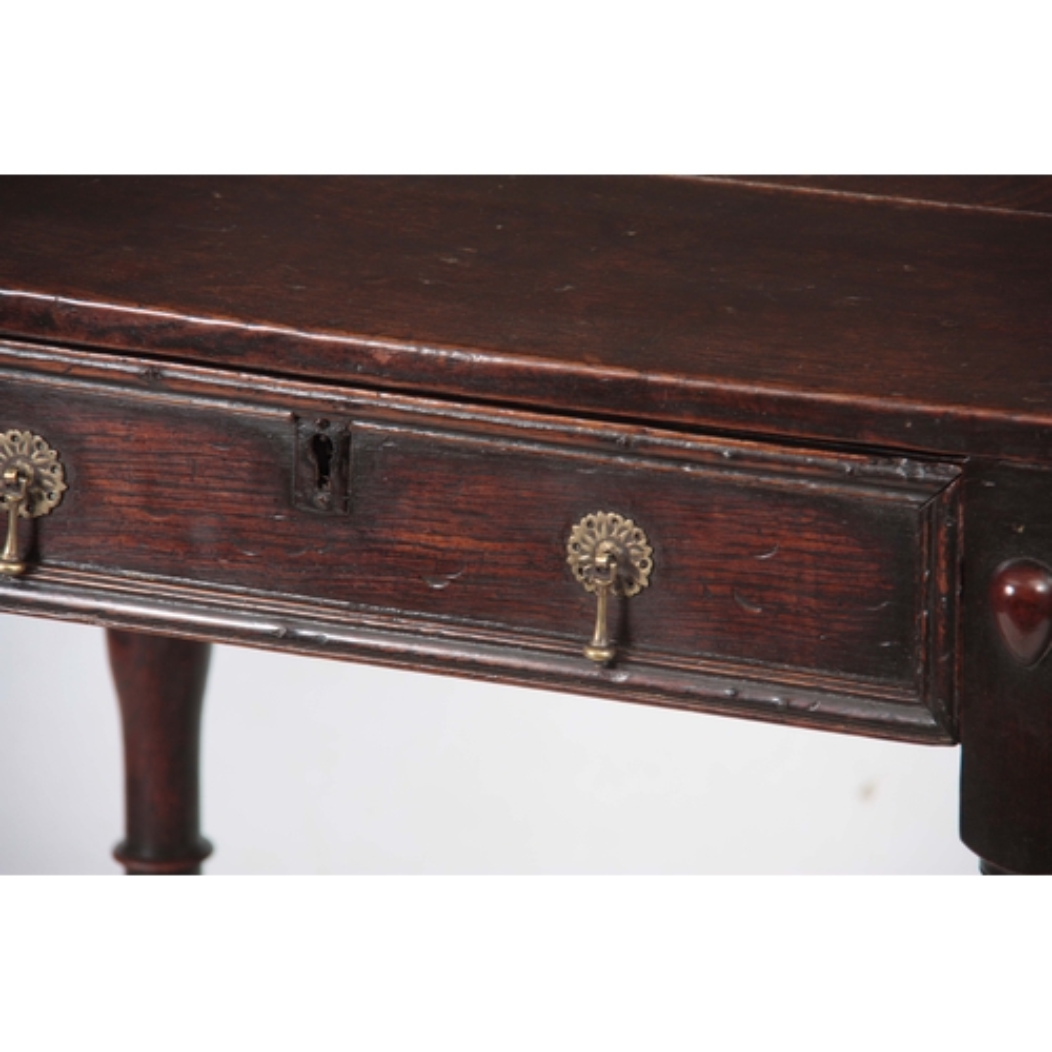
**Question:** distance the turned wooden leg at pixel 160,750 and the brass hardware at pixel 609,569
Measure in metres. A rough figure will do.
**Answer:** 0.5 m

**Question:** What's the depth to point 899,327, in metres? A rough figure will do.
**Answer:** 1.4 m

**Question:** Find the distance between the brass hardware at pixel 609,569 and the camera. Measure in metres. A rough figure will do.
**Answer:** 1.4 m

